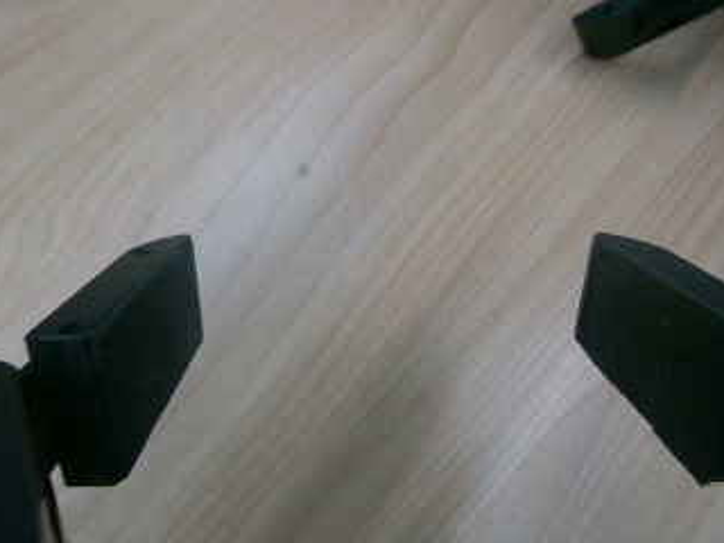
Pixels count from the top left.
### Please tell me the depth of pixel x=64, y=64 as seen from the camera.
A: 38mm B: 166mm C: 79mm
B: 166mm

### Please tell me the depth of pixel x=444, y=478 as seen from the camera.
A: 130mm B: 83mm
A: 130mm

### Please tell me the depth of pixel x=66, y=329 as seen from the camera.
A: 33mm B: 66mm C: 132mm D: 266mm
B: 66mm

### Please tell me the depth of pixel x=281, y=268 as seen from the camera.
A: 147mm B: 259mm C: 47mm D: 83mm
A: 147mm

### Please tell me the depth of pixel x=492, y=209 as seen from the camera.
A: 162mm B: 116mm
A: 162mm

### Please tell me the depth of pixel x=139, y=213 as seen from the camera.
A: 103mm B: 148mm
B: 148mm

### What depth would a depth sensor at the camera report for pixel x=288, y=193?
A: 48mm B: 86mm C: 156mm
C: 156mm

